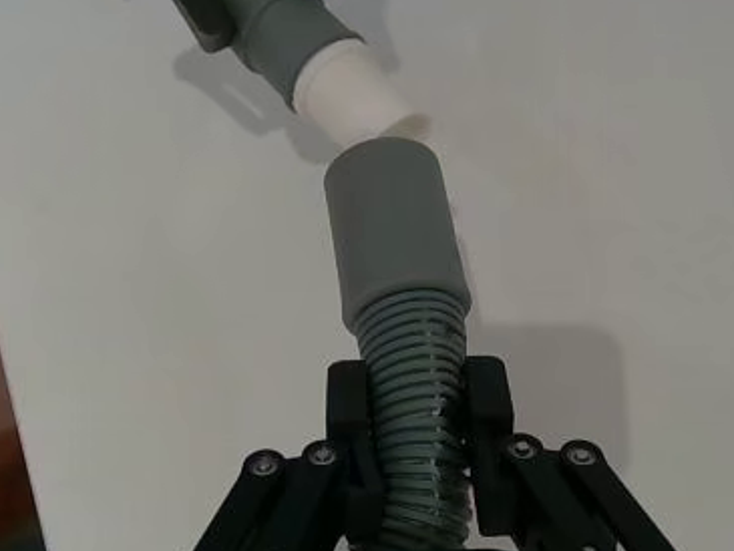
Question: Quick check: how far is pixel (53, 405) from pixel (350, 224)?
(a) 9cm
(b) 15cm
Answer: (b)

Question: Of pixel (350, 224) and pixel (53, 405), is the latter farther from the camera?
(a) Yes
(b) No
Answer: (a)

Question: Which is more close to camera, pixel (718, 75) or pixel (527, 314)?
(a) pixel (718, 75)
(b) pixel (527, 314)
Answer: (b)

